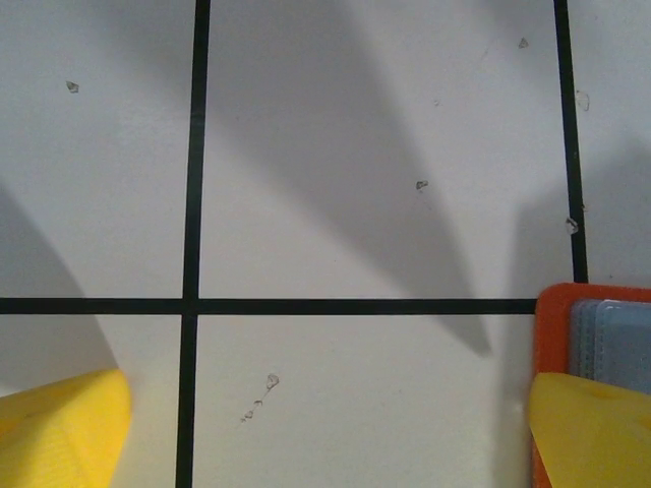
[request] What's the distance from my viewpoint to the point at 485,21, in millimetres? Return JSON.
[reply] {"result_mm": 111}
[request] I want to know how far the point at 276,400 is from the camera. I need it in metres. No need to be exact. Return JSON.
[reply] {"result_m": 0.10}
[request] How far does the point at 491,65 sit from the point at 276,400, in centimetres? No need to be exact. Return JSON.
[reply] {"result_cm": 10}
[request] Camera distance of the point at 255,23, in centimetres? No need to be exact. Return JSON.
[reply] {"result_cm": 11}
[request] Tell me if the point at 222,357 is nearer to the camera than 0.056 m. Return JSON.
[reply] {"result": false}
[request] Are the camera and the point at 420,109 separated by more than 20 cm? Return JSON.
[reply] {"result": false}
